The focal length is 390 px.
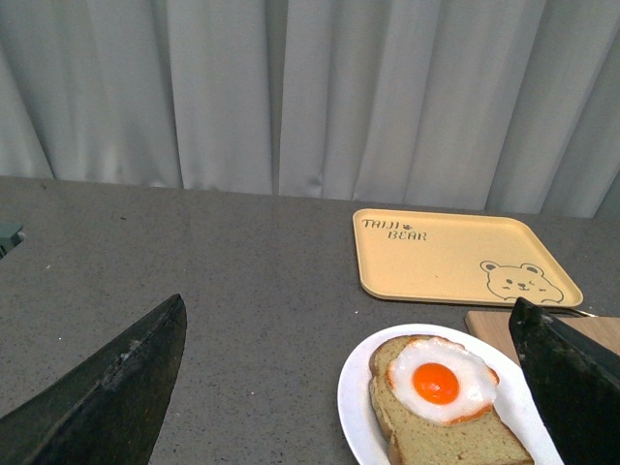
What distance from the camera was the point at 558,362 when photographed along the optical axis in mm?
81

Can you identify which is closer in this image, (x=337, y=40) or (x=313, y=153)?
(x=337, y=40)

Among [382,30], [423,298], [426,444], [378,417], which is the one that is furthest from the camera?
[382,30]

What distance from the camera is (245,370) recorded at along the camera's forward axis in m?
0.407

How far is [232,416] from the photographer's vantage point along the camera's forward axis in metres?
0.363

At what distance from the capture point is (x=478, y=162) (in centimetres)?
69.1

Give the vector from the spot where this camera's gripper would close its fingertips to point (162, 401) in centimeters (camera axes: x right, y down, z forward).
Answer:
(-4.3, 1.8, -1.6)

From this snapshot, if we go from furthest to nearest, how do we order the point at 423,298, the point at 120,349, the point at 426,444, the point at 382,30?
the point at 382,30, the point at 423,298, the point at 426,444, the point at 120,349

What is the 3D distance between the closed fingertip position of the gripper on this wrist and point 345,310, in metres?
0.400

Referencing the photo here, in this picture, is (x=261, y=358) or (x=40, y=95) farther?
(x=40, y=95)

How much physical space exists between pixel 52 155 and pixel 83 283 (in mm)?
370

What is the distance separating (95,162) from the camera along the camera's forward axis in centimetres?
73.8

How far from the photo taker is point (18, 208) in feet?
2.156

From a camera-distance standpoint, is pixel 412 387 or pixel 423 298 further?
pixel 423 298

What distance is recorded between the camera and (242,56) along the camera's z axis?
0.606 meters

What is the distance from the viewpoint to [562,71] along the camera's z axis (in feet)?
2.011

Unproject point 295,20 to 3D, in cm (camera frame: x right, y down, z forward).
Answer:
(-2.0, -32.0, 56.5)

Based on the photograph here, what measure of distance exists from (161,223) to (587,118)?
0.749 metres

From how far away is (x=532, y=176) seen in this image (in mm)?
710

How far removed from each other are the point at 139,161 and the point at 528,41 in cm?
68.7

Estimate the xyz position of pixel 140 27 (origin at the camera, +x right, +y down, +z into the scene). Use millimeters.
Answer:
(-260, -325, 591)

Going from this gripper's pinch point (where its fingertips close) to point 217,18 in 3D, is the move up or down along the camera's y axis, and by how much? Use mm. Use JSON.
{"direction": "up", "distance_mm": 348}

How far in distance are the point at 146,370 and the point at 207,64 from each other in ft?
2.071

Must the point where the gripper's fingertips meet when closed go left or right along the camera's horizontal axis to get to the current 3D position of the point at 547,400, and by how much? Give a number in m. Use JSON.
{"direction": "right", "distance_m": 0.042}

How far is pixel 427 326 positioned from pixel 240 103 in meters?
0.462

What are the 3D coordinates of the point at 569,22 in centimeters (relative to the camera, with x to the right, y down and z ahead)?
(39.3, -32.6, 58.0)

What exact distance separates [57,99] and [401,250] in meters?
0.646
